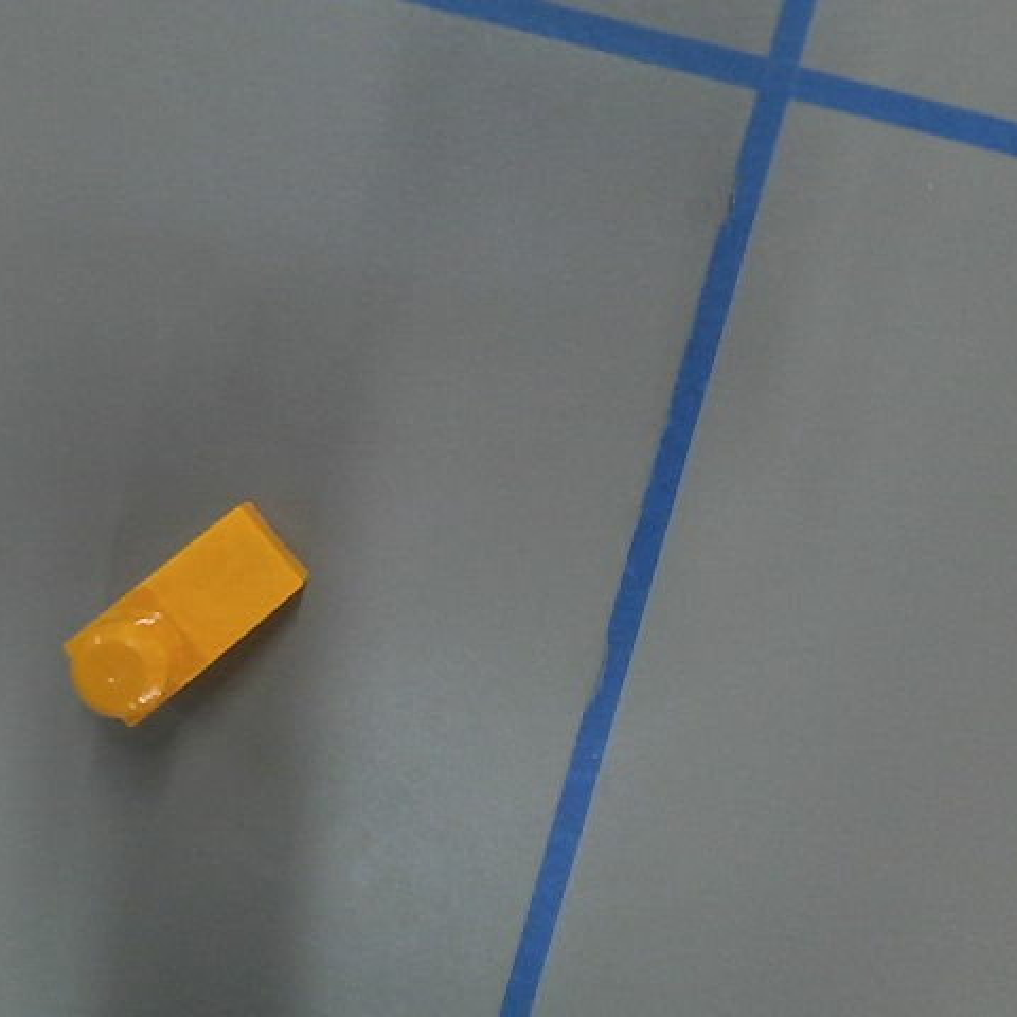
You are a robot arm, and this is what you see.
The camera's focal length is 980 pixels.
Guess the length of the orange block. No need to be exact.
Approx. 7 centimeters.
Edge to edge, how wide is the orange block? No need to be exact.
Approx. 3 centimeters.
Find the distance between the orange block and the camera. No need to be exact.
Approx. 28 centimeters.
